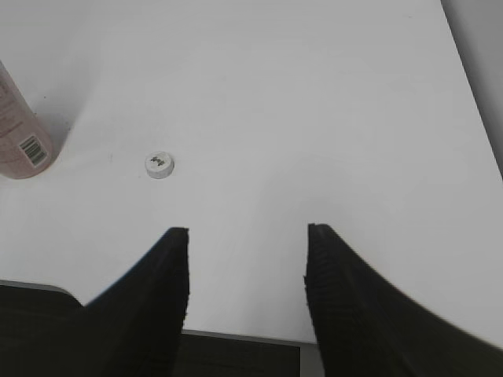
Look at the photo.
Input: The bottle at pixel 25,143 right of the gripper? Reply YES or NO.
Output: NO.
Input: Along the gripper's pointing direction, would the bottle at pixel 25,143 lie beyond a 39 cm advance? Reply YES or NO.
Output: NO.
